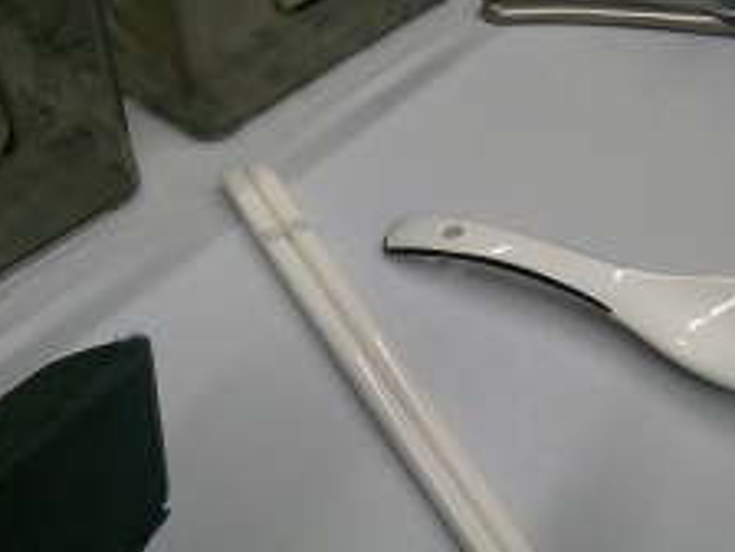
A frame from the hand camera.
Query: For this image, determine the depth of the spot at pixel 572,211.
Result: Depth: 23.1cm.
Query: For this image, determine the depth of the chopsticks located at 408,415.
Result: Depth: 17.6cm.
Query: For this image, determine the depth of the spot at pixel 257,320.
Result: Depth: 19.6cm.
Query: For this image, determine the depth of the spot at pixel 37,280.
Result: Depth: 20.3cm.
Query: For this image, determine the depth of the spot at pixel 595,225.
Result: Depth: 22.7cm.
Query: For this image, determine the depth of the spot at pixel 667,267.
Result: Depth: 21.5cm.
